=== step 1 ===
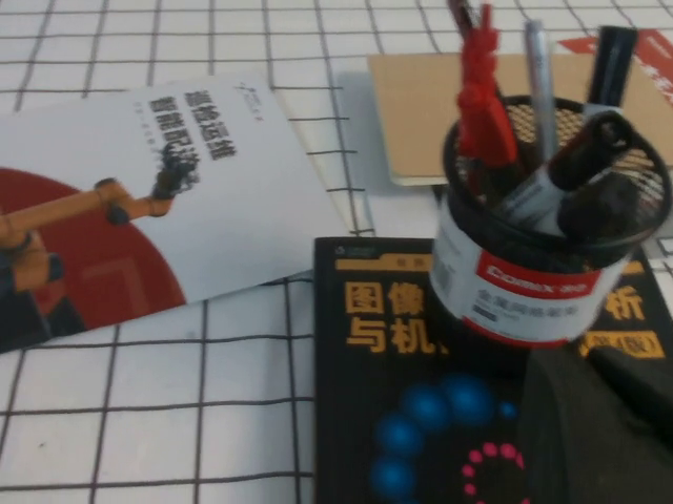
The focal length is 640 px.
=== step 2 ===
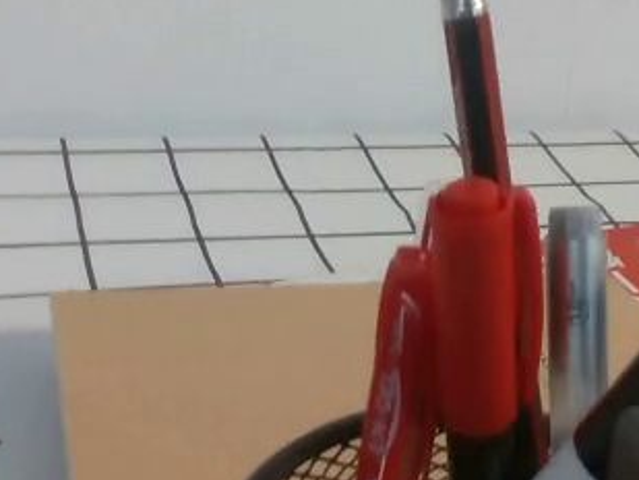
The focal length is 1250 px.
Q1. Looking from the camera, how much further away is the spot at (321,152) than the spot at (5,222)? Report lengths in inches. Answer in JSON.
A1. {"answer_in": 3.4}

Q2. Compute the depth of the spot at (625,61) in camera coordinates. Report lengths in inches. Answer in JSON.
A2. {"answer_in": 25.4}

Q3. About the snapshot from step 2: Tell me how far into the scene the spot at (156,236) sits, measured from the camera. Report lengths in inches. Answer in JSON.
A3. {"answer_in": 20.5}

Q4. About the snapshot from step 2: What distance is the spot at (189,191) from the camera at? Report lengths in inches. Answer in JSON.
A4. {"answer_in": 22.0}

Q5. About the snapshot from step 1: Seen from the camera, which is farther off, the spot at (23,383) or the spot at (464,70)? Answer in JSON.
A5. {"answer": "spot at (23,383)"}

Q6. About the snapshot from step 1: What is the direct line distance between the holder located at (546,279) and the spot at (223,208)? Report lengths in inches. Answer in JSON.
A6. {"answer_in": 9.2}

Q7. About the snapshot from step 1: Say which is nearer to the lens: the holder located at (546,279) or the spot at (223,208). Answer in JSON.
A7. {"answer": "holder located at (546,279)"}

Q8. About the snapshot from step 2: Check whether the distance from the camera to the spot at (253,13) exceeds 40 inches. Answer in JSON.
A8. {"answer": false}

